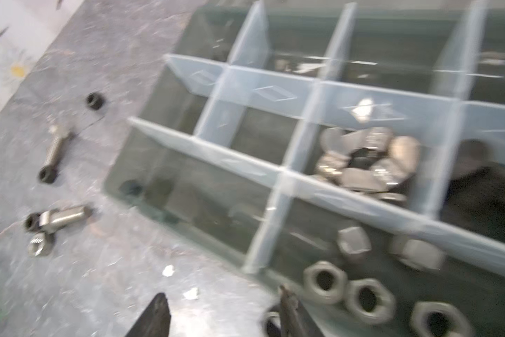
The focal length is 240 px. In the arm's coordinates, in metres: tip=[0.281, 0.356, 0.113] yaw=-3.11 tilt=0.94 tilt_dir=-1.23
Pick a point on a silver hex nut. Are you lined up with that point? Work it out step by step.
Silver hex nut: pixel (324, 276)
Where the gripper would land if lowered straight down: (270, 294)
Gap right in the image ≈ 0.039 m
Gap up in the image ≈ 0.011 m
Image right, in the arm's axes = (cos(yaw), sin(yaw)) = (cos(-3.11), sin(-3.11)) = (-1.000, -0.032)
Image up, in the arm's axes = (-sin(yaw), cos(yaw)) = (0.032, -1.000)
Move = gap right × image right + gap up × image up = 0.039 × (-1.000, -0.032) + 0.011 × (0.032, -1.000) = (-0.039, -0.012) m
Target = tip + move = (0.281, 0.356) + (-0.039, -0.012) = (0.242, 0.344) m
Length of the move = √((-0.039)² + (-0.012)²) = 0.041 m
Lined up (within 0.02 m)? 0.041 ≥ 0.02, so no
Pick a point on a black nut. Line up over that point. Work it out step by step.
Black nut: pixel (47, 176)
Where the gripper would land if lowered straight down: (270, 294)
Gap right in the image ≈ -0.276 m
Gap up in the image ≈ 0.129 m
Image right, in the arm's axes = (cos(yaw), sin(yaw)) = (cos(-3.11), sin(-3.11)) = (-1.000, -0.032)
Image up, in the arm's axes = (-sin(yaw), cos(yaw)) = (0.032, -1.000)
Move = gap right × image right + gap up × image up = -0.276 × (-1.000, -0.032) + 0.129 × (0.032, -1.000) = (0.280, -0.120) m
Target = tip + move = (0.281, 0.356) + (0.280, -0.120) = (0.561, 0.236) m
Length of the move = √(0.280² + (-0.120)²) = 0.305 m
Lined up to begin with (within 0.02 m)? 0.305 ≥ 0.02, so no
